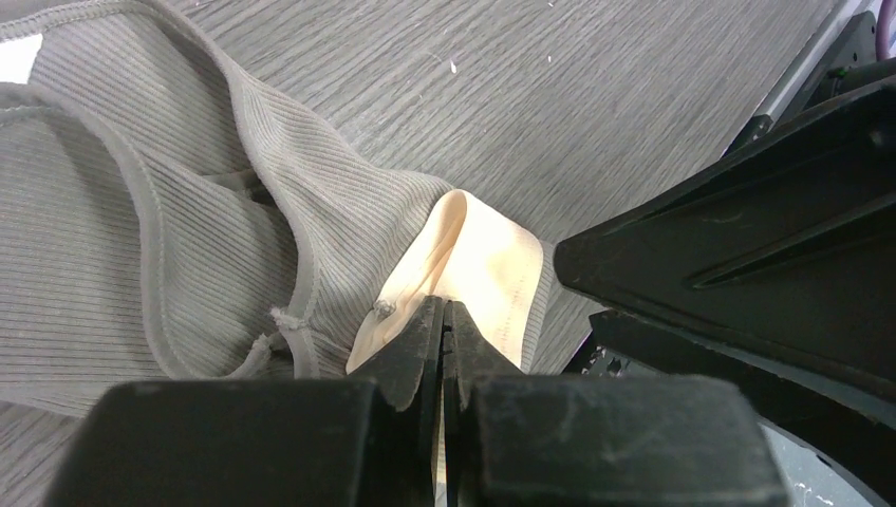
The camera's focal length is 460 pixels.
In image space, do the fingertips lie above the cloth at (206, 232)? no
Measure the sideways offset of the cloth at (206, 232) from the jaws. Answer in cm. left: 6.3 centimeters
